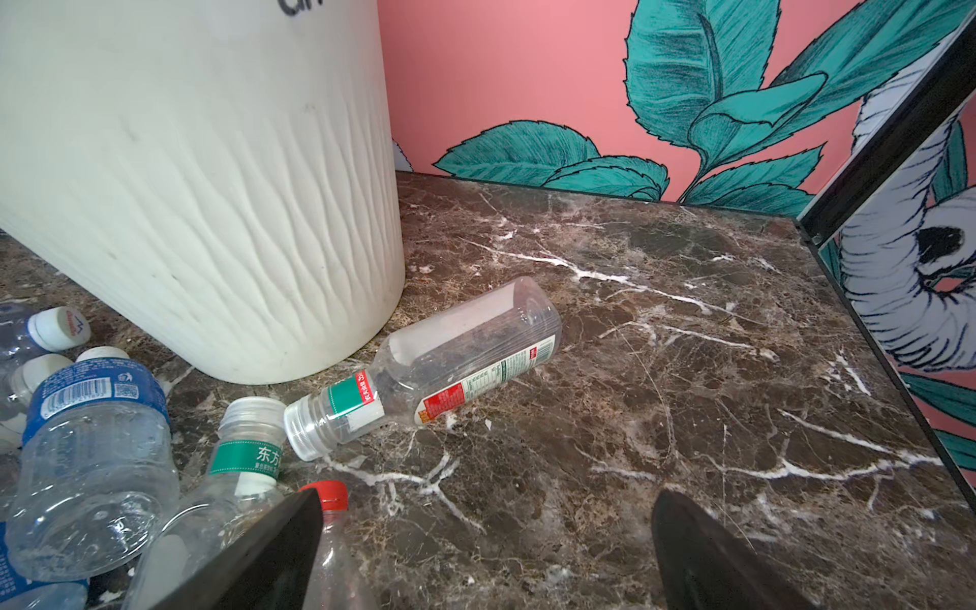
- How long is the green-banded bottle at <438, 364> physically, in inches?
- I make the green-banded bottle at <438, 364> about 8.0 in.
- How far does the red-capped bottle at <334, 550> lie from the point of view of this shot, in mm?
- About 222 mm.
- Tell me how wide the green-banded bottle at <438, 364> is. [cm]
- It measures about 6.5 cm.
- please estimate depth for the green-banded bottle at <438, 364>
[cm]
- 24.0 cm, roughly.
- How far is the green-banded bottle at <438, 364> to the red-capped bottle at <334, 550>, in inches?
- About 5.1 in apart.
